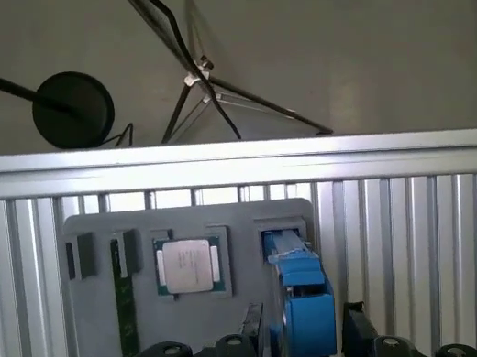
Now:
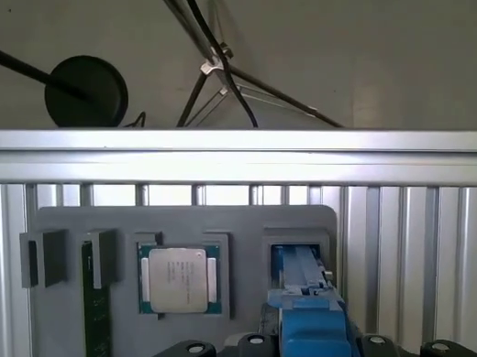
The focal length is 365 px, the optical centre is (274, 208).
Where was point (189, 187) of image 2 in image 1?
[188, 191]
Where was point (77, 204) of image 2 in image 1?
[96, 211]
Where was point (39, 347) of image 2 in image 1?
[75, 331]
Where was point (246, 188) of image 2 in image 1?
[235, 188]
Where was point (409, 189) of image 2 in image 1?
[367, 181]
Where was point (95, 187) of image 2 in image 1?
[111, 196]
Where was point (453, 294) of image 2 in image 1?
[408, 261]
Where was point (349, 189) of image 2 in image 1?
[319, 184]
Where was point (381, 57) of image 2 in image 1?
[352, 57]
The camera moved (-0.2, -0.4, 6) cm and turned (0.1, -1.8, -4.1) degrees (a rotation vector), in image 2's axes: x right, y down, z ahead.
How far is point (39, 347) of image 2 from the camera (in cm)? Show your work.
Same point in image 1: (75, 331)
Lens distortion: small
Without the rotation = (75, 331) rotated by (-0.1, 1.8, 4.1) degrees = (81, 316)
Parallax in x = 81 - 39 = 42 px
Pixels from centre = 81 - 274 = -193 px
Depth = (focal length × move right - pixels from centre × move ahead) / parallax = (365 × (-0.2) - (-193) × 6) / 42 = (-73 - (-1158)) / 42 = 1085 / 42 = 25.8 cm
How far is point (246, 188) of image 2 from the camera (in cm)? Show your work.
Same point in image 1: (235, 188)
Lens distortion: small
Without the rotation = (235, 188) rotated by (-0.1, 1.8, 4.1) degrees = (248, 186)
Parallax in x = 248 - 246 = 2 px, too small to triangulate
Depth by eye ≈ 25.2 cm
